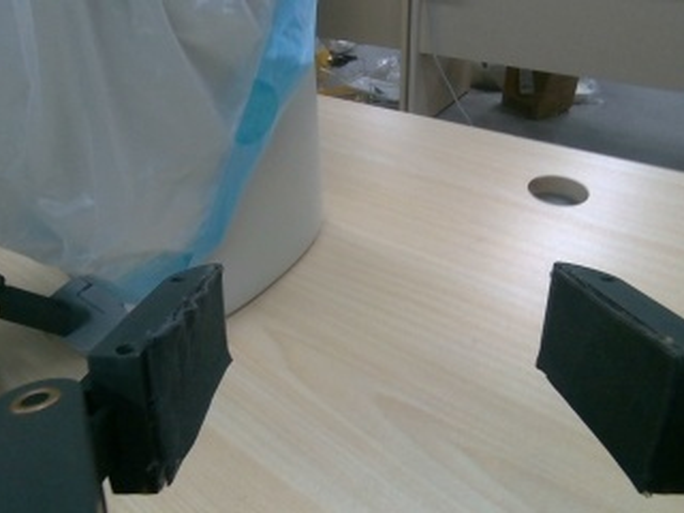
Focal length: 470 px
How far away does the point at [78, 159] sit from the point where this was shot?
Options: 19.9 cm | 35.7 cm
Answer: 19.9 cm
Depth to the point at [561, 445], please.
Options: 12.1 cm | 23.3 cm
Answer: 23.3 cm
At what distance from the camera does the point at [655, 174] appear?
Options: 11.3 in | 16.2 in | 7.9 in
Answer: 16.2 in
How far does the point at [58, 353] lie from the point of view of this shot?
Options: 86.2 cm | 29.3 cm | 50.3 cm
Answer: 29.3 cm
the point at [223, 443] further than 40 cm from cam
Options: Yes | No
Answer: No
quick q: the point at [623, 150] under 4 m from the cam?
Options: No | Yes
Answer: Yes
